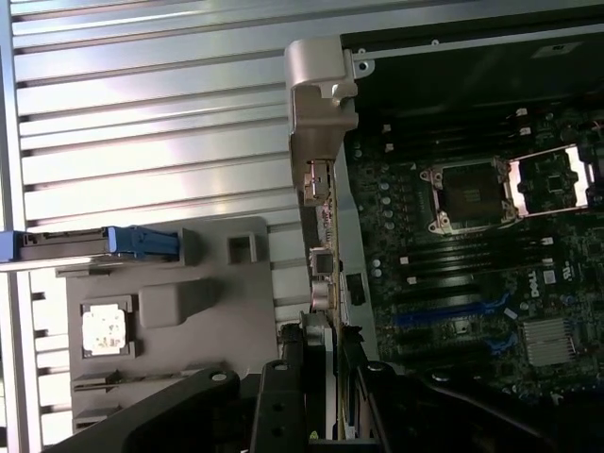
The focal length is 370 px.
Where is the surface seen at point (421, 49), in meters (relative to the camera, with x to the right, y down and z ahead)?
(0.080, -0.121, 0.246)

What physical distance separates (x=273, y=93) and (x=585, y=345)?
1.387 ft

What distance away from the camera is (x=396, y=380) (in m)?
0.10

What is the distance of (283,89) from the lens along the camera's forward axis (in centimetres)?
41.5

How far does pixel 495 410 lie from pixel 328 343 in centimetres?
6.3

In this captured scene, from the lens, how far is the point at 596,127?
1.282 feet

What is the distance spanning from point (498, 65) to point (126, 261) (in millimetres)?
331

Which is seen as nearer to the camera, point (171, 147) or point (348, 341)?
point (348, 341)

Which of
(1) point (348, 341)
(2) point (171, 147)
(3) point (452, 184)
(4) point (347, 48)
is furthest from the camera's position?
(2) point (171, 147)

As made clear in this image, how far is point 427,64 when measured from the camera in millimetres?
267

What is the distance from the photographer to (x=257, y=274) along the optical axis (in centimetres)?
39.7

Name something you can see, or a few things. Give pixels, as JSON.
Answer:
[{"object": "gpu", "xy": [320, 217]}]

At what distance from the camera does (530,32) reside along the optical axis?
248 millimetres

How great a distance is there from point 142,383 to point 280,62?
374 mm

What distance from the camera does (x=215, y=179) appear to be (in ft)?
1.34

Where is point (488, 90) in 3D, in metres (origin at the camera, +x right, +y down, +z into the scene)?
(0.176, -0.133, 0.346)

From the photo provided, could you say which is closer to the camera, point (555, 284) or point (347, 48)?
point (347, 48)

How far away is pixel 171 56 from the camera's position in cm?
41.9
